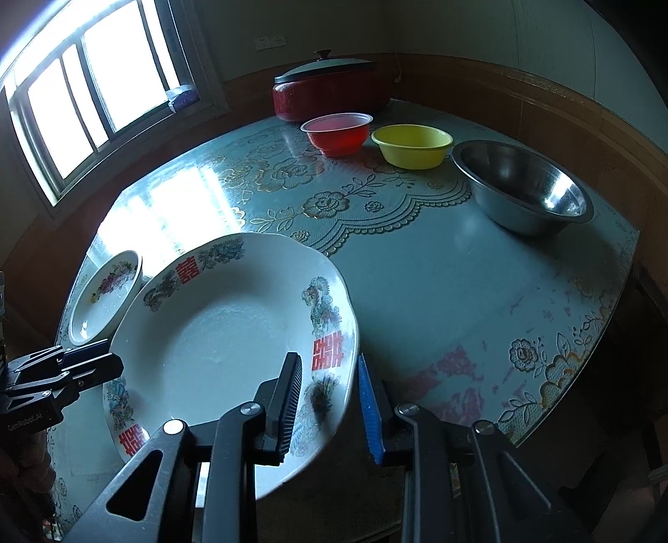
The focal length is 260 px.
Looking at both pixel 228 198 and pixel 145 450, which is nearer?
pixel 145 450

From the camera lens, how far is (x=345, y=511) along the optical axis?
4.28 inches

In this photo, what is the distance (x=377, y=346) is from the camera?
0.174 meters

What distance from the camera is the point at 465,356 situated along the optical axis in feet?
0.510

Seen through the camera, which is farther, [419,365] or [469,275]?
[469,275]

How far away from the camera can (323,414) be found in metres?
0.112

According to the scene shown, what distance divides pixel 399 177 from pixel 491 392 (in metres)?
0.279

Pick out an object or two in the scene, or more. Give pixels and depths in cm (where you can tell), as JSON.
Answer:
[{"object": "steel bowl", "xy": [522, 188], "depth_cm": 23.4}, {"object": "window", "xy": [84, 96]}, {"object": "yellow bowl", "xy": [411, 146]}, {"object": "round table", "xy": [439, 284], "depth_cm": 19.6}, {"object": "red lidded pot", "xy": [330, 90], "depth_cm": 47.0}, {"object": "red bowl", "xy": [338, 134], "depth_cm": 32.6}]

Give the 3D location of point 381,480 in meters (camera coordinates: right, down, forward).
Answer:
(0.031, 0.110, 0.118)

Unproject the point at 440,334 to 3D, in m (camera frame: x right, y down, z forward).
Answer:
(0.079, 0.031, 0.170)

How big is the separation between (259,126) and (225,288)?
0.675 metres

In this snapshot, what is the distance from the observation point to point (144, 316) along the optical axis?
18.4cm

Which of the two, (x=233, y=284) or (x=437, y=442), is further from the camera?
(x=233, y=284)

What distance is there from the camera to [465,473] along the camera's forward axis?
0.055 meters

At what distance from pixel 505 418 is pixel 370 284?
147 millimetres

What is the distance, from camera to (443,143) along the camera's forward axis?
0.296 meters

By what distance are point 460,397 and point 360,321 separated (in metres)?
0.091

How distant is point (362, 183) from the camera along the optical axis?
0.311m
